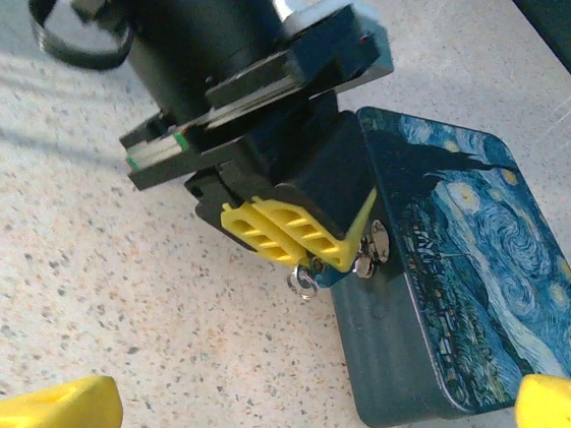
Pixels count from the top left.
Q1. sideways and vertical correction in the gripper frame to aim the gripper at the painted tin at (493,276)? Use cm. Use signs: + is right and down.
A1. [9.5, 3.4]

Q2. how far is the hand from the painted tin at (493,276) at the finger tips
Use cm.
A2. 15.3

